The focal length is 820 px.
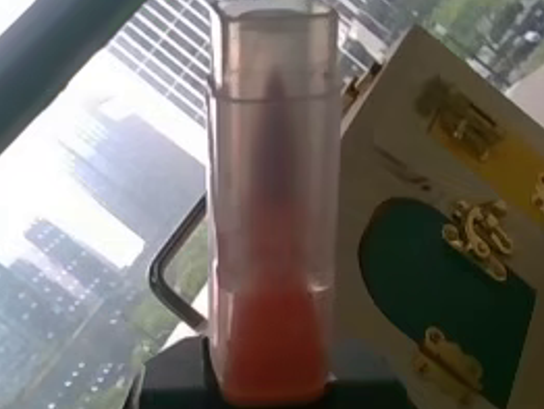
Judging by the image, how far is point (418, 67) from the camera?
0.40 meters

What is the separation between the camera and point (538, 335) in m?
0.36

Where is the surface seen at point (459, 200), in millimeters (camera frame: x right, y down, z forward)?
(82, -1, 377)

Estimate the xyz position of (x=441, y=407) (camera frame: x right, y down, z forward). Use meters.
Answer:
(0.064, 0.078, 0.315)

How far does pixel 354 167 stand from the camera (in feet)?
1.16

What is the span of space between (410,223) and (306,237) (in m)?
0.28

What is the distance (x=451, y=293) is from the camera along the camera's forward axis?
0.35m

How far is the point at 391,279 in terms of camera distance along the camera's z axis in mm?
334

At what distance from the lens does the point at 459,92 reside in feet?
1.34

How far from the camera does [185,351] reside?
8.3 centimetres

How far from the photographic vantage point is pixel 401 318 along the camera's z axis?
1.073 feet

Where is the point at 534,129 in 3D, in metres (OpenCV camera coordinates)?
(0.128, -0.036, 0.428)

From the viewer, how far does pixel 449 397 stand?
12.57 inches
